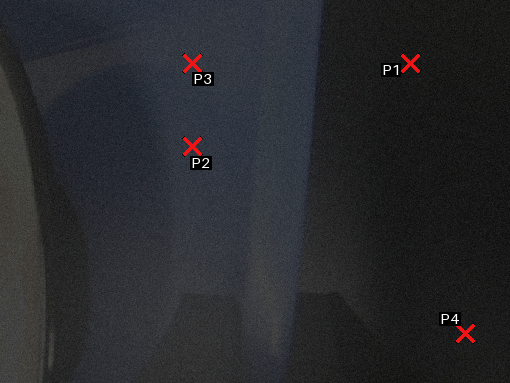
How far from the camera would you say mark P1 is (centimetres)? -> 34.1 cm
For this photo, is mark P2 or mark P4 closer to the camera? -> Mark P2
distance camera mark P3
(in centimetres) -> 16.7 cm
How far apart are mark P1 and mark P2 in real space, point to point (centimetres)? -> 22.4 cm
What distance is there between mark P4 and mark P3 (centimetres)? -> 24.7 cm
